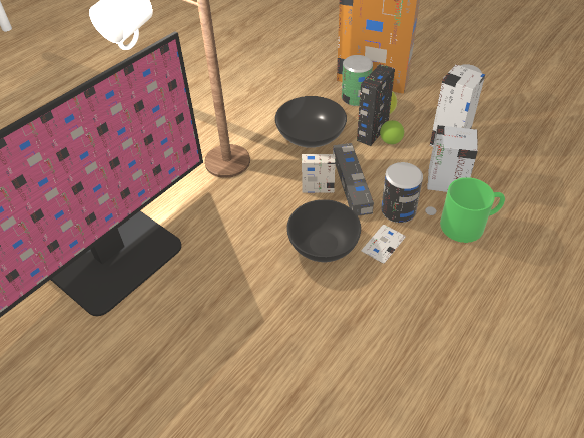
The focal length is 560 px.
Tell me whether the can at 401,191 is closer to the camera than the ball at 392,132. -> yes
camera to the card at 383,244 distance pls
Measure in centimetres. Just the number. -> 114.0
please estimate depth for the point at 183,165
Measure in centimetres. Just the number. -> 115.0
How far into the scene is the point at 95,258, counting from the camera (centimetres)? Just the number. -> 112.4
